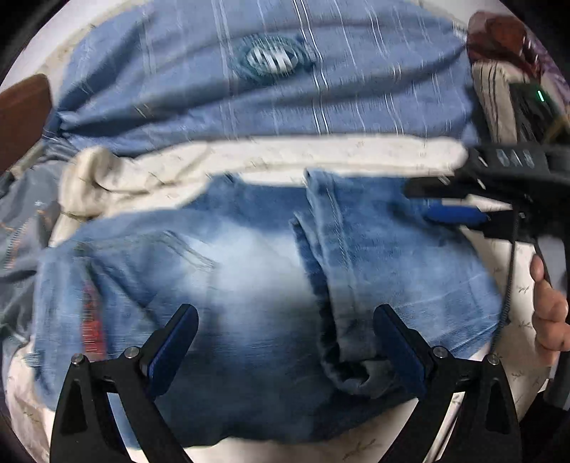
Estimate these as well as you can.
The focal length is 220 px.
**distance from camera to the jeans seen at 249,271? A rough figure will do.**
about 0.16 m

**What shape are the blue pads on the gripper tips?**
Flat, with rounded ends

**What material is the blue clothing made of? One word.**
Denim

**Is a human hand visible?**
Yes, part of a hand is visible at the right edge.

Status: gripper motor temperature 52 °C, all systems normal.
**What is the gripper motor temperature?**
The gripper motor temperature is 52 °C.

